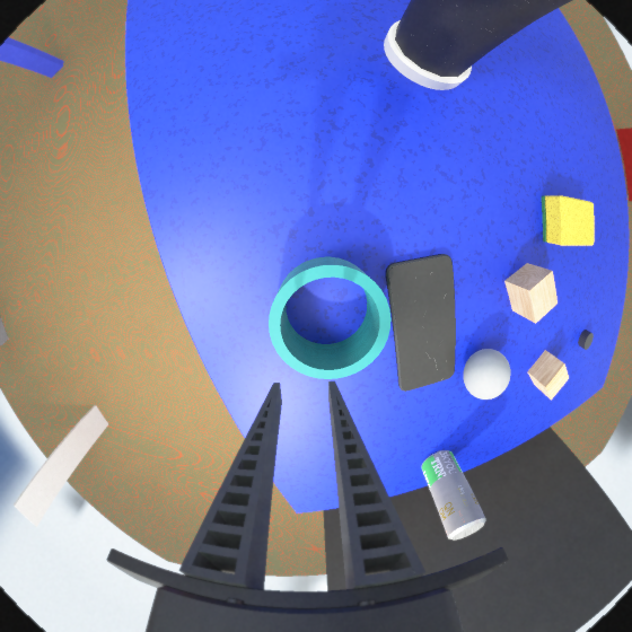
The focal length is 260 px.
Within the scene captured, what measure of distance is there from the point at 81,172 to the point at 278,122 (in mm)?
1544

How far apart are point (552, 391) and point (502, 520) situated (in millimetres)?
438

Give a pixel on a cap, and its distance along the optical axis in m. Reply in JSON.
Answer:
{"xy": [585, 339], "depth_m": 0.251}

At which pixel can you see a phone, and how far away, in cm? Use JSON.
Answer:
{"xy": [422, 319], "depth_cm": 23.7}

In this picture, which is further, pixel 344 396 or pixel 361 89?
pixel 344 396

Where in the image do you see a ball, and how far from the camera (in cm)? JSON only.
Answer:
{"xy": [486, 374], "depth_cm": 21.7}

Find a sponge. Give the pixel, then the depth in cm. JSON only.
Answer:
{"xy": [567, 220], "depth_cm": 17.4}

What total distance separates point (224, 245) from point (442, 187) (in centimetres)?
21.0

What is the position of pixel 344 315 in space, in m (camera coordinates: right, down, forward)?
(0.027, -0.001, 0.242)

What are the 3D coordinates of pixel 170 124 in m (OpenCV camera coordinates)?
(-0.139, -0.183, 0.172)

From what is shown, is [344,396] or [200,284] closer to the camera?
[200,284]

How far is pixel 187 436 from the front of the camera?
1417 mm

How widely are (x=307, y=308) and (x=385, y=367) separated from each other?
104 mm

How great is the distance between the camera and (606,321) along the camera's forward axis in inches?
10.13

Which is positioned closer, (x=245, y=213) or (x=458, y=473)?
(x=245, y=213)

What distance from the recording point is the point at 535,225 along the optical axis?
0.687 feet

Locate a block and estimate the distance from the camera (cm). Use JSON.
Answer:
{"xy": [532, 291], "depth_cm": 19.3}

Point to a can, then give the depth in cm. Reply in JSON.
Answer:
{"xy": [453, 496], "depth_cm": 24.0}

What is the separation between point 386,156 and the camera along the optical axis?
7.56 inches

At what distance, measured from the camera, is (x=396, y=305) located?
0.758 feet

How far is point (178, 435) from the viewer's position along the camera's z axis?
141.7 cm

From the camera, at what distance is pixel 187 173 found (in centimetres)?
19.2

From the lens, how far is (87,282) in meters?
1.055
